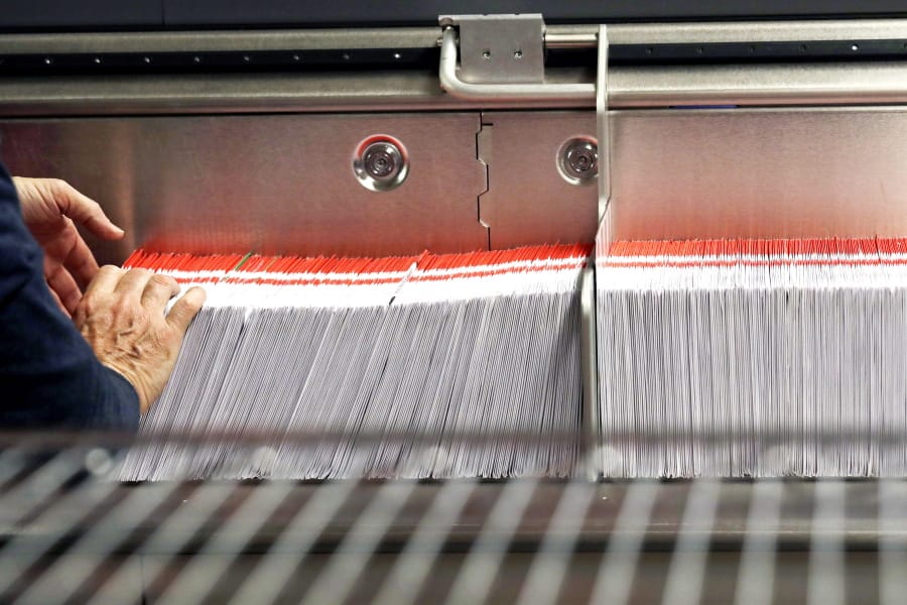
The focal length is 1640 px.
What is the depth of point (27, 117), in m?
1.41
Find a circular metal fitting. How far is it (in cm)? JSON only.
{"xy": [381, 163], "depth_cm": 139.4}
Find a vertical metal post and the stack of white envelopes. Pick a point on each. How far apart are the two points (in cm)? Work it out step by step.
Vertical metal post: pixel (588, 275), depth ≈ 125.6 cm
Stack of white envelopes: pixel (371, 366), depth ≈ 125.6 cm
Difference across the image ≈ 17.9 cm
Depth difference = 125.6 - 125.6 = 0.0 cm
Straight-line distance = sqrt(difference across the image^2 + depth difference^2) = sqrt(17.9^2 + 0.0^2) = 17.9 cm
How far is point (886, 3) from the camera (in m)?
1.34
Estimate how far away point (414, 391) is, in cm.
124.1
